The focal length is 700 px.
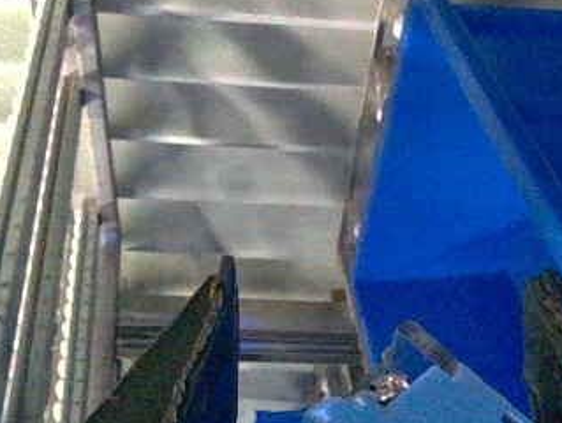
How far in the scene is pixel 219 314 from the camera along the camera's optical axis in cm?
8.5

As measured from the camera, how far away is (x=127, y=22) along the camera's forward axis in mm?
1043

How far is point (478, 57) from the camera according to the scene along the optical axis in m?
0.395

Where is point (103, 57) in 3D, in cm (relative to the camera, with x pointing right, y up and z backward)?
(-27.3, 23.9, -108.2)

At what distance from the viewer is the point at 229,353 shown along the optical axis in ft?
0.276

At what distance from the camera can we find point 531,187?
0.324 m

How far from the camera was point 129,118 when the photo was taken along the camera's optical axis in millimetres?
1166

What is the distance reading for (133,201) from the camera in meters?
1.294

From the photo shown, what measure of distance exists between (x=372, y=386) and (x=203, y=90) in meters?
1.093

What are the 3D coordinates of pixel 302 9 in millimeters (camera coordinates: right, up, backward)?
(33, 310, -1052)

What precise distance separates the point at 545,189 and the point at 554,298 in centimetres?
25.2

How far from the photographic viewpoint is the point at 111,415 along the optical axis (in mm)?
73

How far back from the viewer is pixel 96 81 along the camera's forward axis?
1.058 meters

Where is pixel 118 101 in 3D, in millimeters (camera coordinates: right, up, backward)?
(-260, 179, -1140)
